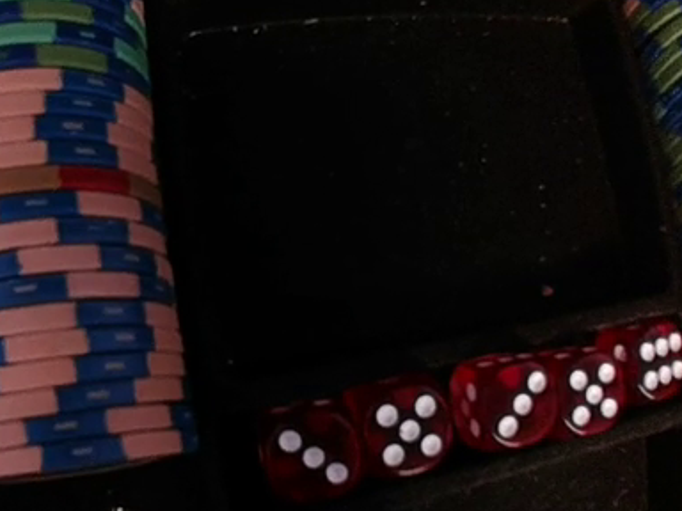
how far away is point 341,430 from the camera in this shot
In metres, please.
approx. 0.096 m

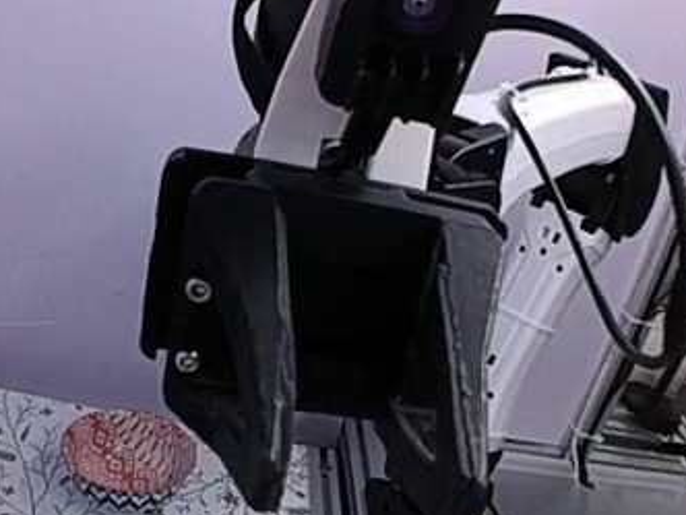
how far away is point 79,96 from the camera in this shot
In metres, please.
approx. 0.644 m

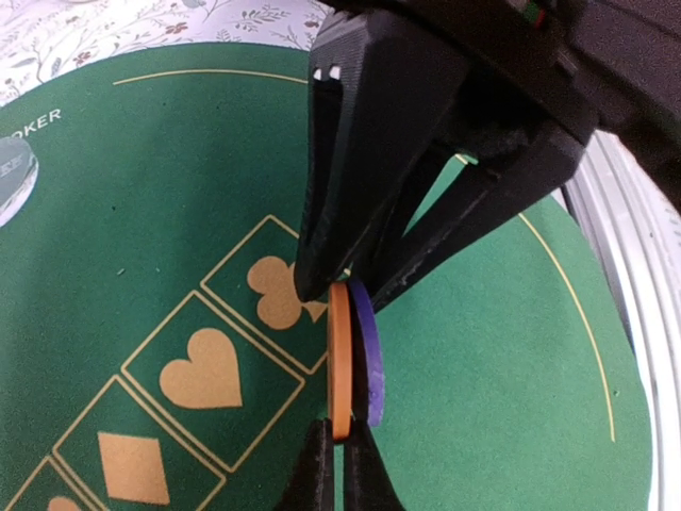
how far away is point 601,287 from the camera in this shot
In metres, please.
approx. 0.164 m

